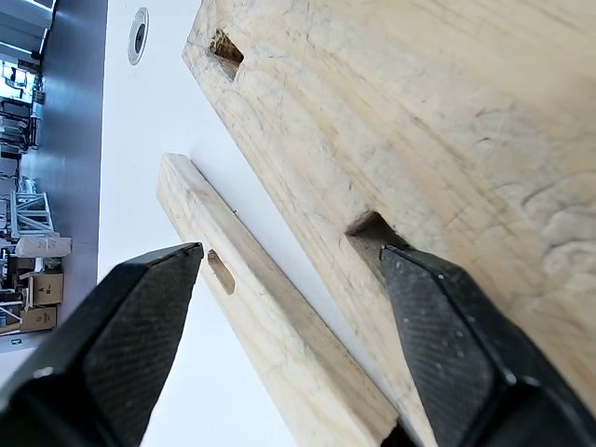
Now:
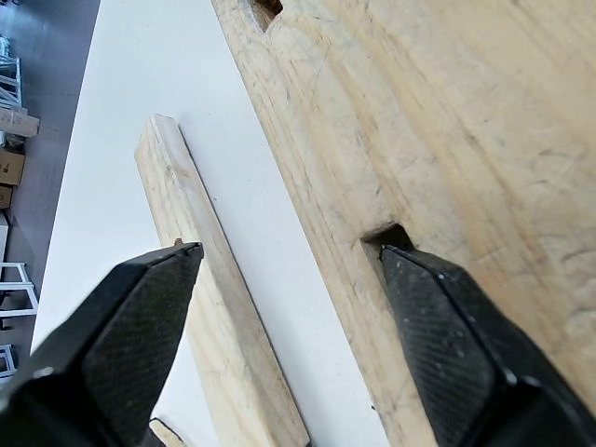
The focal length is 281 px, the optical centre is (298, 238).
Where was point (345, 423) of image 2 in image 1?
hidden
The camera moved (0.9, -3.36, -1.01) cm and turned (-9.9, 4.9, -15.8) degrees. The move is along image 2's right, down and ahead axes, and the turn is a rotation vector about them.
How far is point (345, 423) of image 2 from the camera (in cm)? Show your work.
In image 1: hidden, so can't triangulate
Depth ≈ 11.8 cm
